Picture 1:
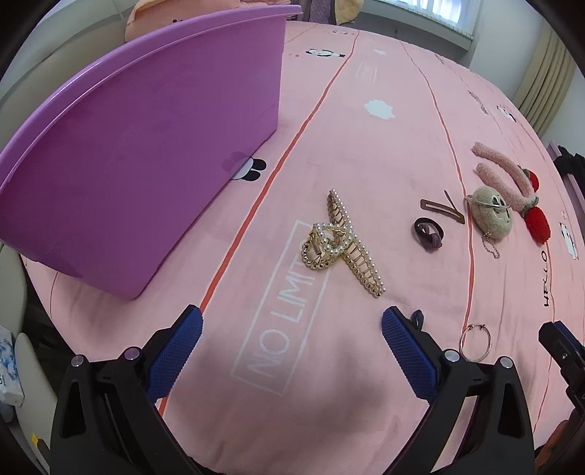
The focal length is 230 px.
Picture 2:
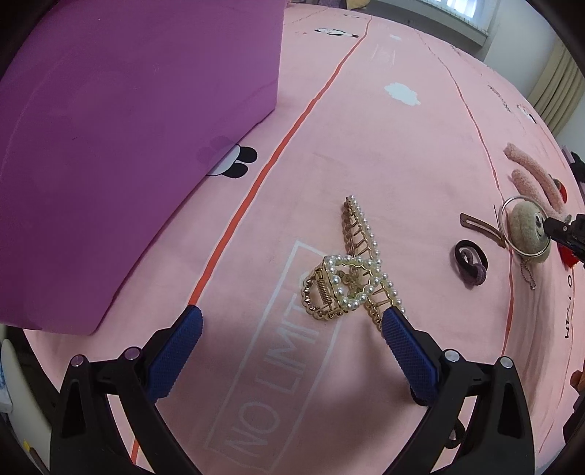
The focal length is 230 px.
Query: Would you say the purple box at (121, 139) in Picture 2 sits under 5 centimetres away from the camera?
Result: no
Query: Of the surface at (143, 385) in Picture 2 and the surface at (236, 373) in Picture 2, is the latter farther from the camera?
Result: yes
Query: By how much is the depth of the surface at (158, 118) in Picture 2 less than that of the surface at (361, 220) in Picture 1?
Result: 12.7 centimetres
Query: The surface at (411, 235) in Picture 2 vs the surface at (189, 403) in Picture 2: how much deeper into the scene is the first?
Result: 5.1 centimetres
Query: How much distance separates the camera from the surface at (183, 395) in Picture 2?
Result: 10.3 centimetres
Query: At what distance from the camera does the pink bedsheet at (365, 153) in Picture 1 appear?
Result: 26.9 centimetres
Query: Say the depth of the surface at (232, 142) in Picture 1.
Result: 21.0 centimetres
